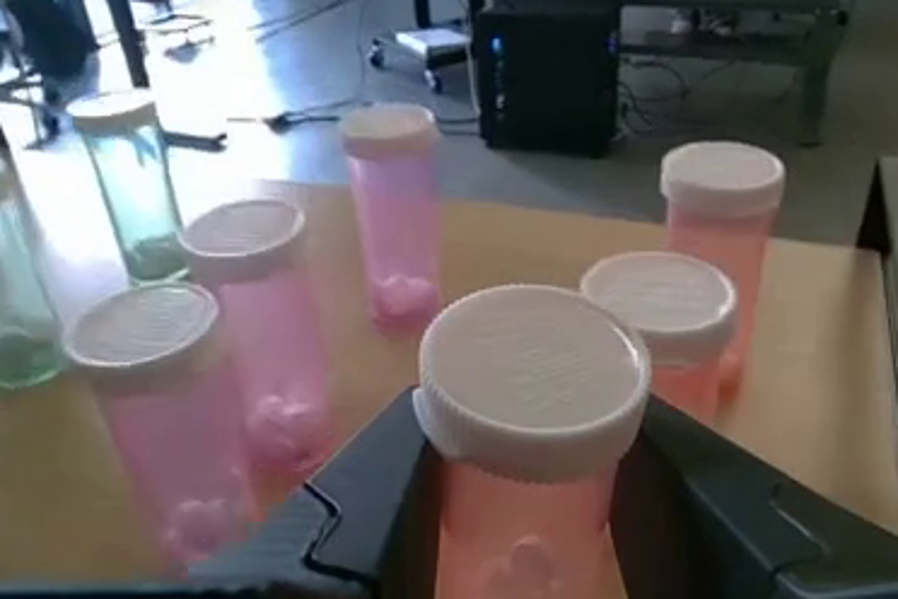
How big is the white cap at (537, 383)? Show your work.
Physical size: about 2.5 cm
Opposite edges: (420, 364), (646, 402)
Size in pixels = sqrt((646 - 420)^2 + (402 - 364)^2) = 229 px
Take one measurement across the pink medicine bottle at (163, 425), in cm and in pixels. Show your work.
Physical size: about 2.4 cm
Opposite edges: (116, 449), (237, 389)
Size in pixels = sqrt((237 - 116)^2 + (449 - 389)^2) = 135 px
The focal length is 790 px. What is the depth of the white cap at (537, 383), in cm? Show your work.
Distance = focal length * physical size / size in pixels = 790 * 2.5 / 229 = 8.6 cm
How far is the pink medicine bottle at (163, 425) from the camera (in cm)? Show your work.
Distance = focal length * physical size / size in pixels = 790 * 2.4 / 135 = 14.0 cm
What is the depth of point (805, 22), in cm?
287.0
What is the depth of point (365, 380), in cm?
22.1
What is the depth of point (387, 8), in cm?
446.9
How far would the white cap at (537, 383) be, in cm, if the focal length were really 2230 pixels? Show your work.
Distance = focal length * physical size / size in pixels = 2230 * 2.5 / 229 = 24.3 cm
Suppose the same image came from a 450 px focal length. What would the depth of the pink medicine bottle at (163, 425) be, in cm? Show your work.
Distance = focal length * physical size / size in pixels = 450 * 2.4 / 135 = 8.0 cm
